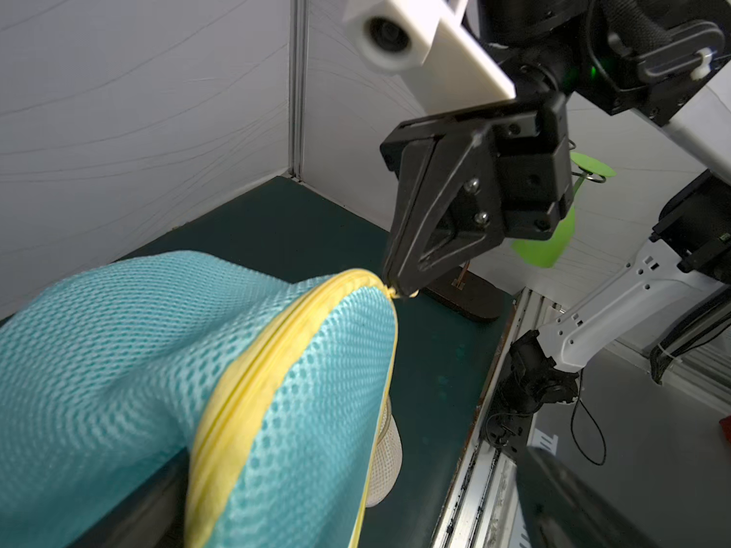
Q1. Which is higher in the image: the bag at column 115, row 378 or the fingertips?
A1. The bag at column 115, row 378 is higher in the image.

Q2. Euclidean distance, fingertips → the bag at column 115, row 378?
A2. The distance from the fingertips to the bag at column 115, row 378 is 77 mm.

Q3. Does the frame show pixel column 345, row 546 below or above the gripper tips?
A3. Pixel column 345, row 546 appears below the gripper tips in the frame.

